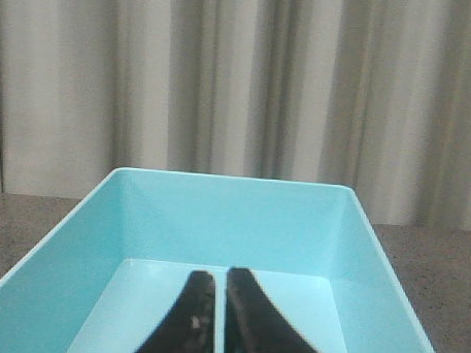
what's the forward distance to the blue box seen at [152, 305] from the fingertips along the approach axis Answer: Around 0.295 m.
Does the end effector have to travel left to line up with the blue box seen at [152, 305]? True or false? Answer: True.
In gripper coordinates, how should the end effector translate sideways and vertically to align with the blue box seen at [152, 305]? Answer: 0.056 m to the left, then 0.189 m down.
